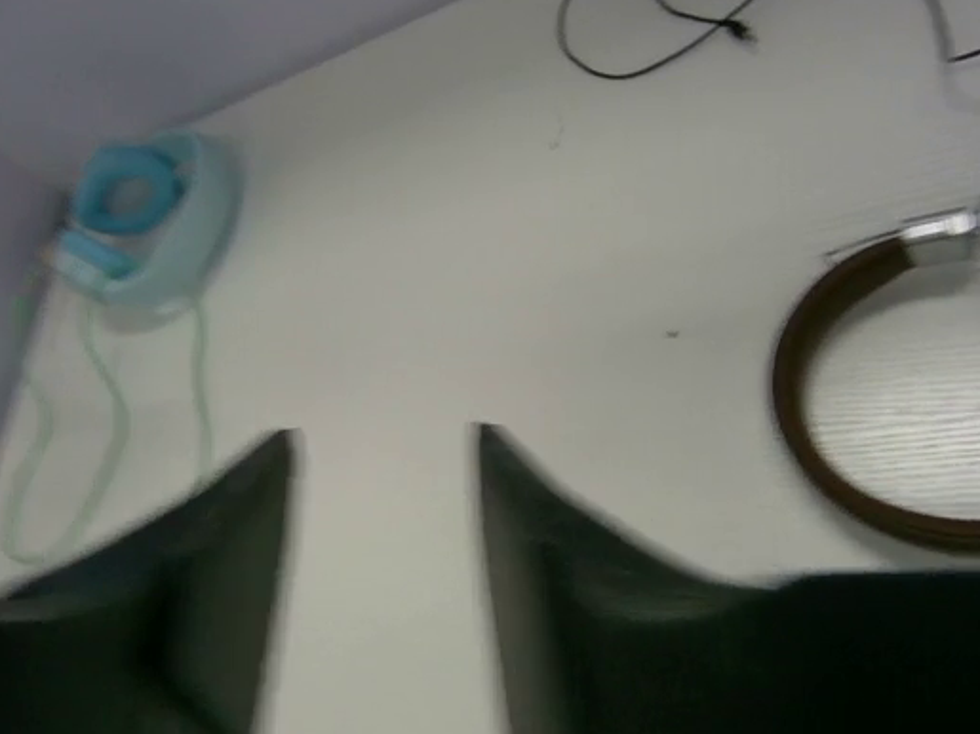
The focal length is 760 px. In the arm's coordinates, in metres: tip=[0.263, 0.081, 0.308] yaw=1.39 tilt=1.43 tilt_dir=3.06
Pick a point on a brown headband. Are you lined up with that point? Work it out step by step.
Brown headband: pixel (942, 238)
Going straight down, the gripper lands at: (743, 630)
Gap right in the image ≈ 0.135 m
Gap up in the image ≈ 0.164 m
Image right, in the arm's axes = (cos(yaw), sin(yaw)) = (cos(1.39), sin(1.39)) = (0.180, 0.984)
Image up, in the arm's axes = (-sin(yaw), cos(yaw)) = (-0.984, 0.180)
Move = gap right × image right + gap up × image up = 0.135 × (0.180, 0.984) + 0.164 × (-0.984, 0.180) = (-0.137, 0.162) m
Goal = tip + move = (0.263, 0.081) + (-0.137, 0.162) = (0.126, 0.243) m
Length of the move = √((-0.137)² + 0.162²) = 0.212 m
Lined up (within 0.02 m)? 0.212 ≥ 0.02, so no
